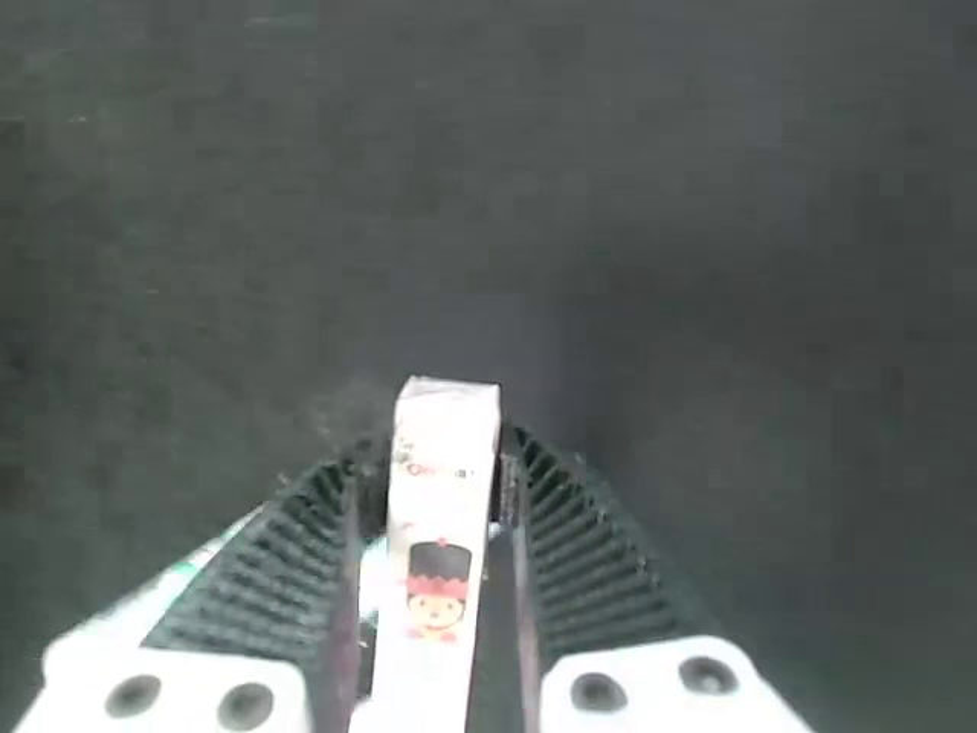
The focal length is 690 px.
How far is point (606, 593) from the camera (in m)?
0.087
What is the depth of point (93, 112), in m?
0.169
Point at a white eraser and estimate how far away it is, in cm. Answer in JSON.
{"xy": [440, 527], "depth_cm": 11.5}
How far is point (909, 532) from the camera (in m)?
0.194
